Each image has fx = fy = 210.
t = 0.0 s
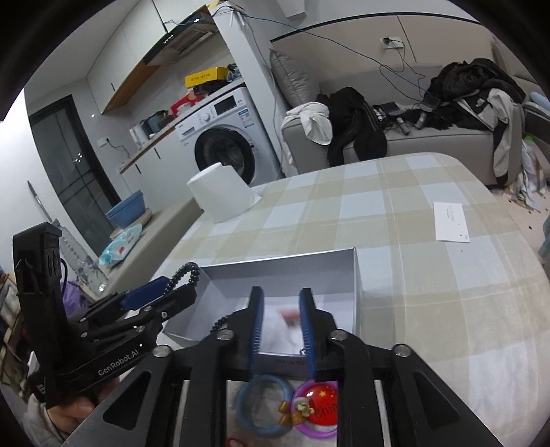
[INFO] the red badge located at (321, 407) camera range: 123 mm
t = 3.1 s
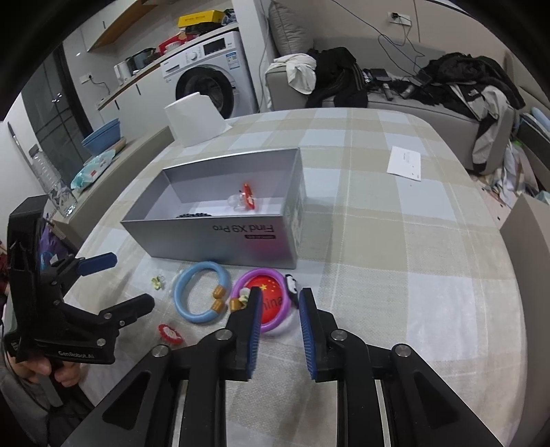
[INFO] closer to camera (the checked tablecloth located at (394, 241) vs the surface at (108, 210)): the checked tablecloth located at (394, 241)
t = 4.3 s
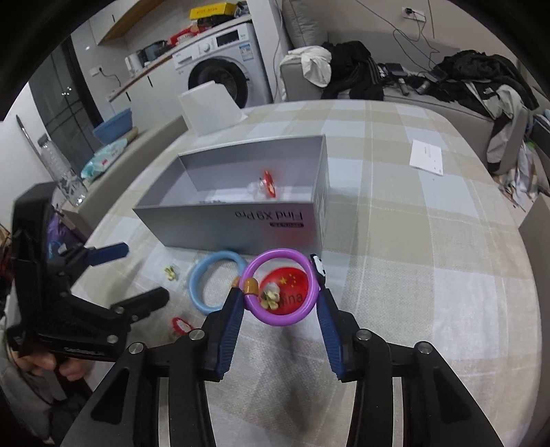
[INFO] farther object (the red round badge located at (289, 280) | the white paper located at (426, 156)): the white paper
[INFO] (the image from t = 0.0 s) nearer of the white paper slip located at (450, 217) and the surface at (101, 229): the white paper slip located at (450, 217)
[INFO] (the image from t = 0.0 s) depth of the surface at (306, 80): 991 mm
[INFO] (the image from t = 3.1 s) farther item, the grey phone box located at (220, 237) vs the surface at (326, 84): the surface at (326, 84)
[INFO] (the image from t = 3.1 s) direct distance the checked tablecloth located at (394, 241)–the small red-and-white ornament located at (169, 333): 215 mm
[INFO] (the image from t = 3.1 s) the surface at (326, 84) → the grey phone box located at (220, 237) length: 1043 mm
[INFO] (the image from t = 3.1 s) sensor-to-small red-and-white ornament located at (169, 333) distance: 144 mm
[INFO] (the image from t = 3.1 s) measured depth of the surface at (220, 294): 171 mm
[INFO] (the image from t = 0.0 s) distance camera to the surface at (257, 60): 854 mm
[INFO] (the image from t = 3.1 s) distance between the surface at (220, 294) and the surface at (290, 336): 69 mm
